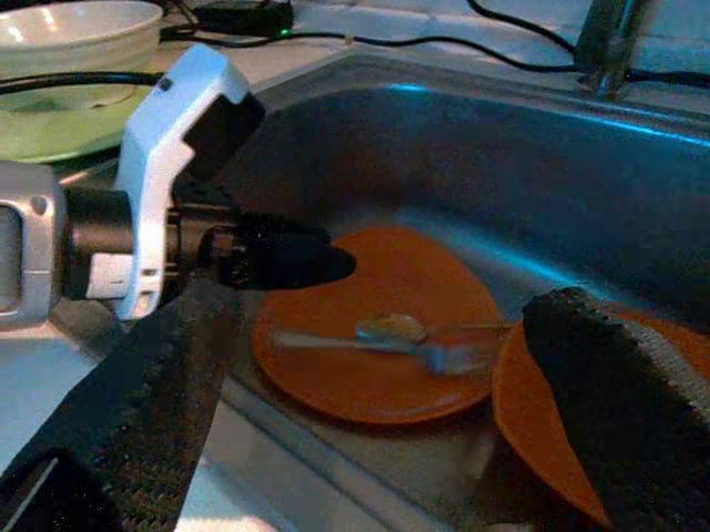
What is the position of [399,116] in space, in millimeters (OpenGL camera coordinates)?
(48, 144, -445)

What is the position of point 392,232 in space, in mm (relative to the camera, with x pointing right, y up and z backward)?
(43, 29, -476)

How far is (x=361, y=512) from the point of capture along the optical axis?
0.139 metres

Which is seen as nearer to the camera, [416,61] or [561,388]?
[561,388]

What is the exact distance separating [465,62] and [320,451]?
0.433m

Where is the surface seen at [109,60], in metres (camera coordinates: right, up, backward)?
(-0.195, 0.160, -0.353)

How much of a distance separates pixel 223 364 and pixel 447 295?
352 millimetres

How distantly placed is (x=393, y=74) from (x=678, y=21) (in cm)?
24.9

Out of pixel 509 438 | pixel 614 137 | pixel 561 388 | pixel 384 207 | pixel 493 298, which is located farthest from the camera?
pixel 384 207

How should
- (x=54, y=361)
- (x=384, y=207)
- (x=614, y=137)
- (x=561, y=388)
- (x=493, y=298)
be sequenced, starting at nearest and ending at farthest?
(x=561, y=388) → (x=54, y=361) → (x=614, y=137) → (x=493, y=298) → (x=384, y=207)

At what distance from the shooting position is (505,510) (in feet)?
0.930

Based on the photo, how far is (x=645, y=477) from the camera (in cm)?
6.6

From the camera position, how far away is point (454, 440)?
0.323 m

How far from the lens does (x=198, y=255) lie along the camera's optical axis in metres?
0.179

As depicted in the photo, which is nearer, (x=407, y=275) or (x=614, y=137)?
(x=614, y=137)

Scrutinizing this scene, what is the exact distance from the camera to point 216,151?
0.542ft

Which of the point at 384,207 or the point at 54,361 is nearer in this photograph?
the point at 54,361

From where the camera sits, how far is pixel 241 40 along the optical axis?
571mm

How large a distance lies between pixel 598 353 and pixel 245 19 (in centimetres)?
63.5

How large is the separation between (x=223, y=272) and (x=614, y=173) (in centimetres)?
33.2

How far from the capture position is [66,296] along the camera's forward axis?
0.167 meters

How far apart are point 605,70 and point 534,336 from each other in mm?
359

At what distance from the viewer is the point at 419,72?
0.447m
